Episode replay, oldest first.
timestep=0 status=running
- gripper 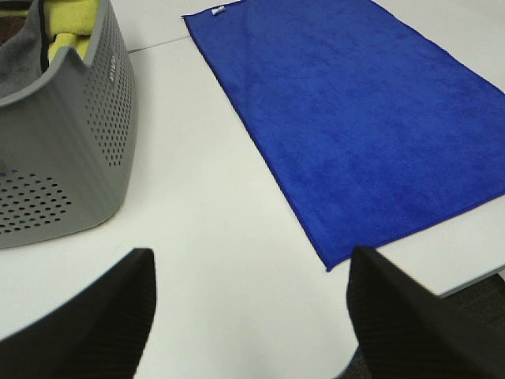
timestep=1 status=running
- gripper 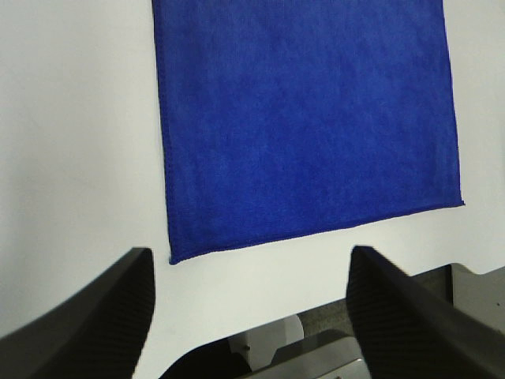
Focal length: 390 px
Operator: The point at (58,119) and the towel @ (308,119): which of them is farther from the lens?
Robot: The towel @ (308,119).
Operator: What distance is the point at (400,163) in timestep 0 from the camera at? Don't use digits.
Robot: Forty-six centimetres.
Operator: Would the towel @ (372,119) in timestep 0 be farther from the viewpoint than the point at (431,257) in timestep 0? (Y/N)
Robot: Y.
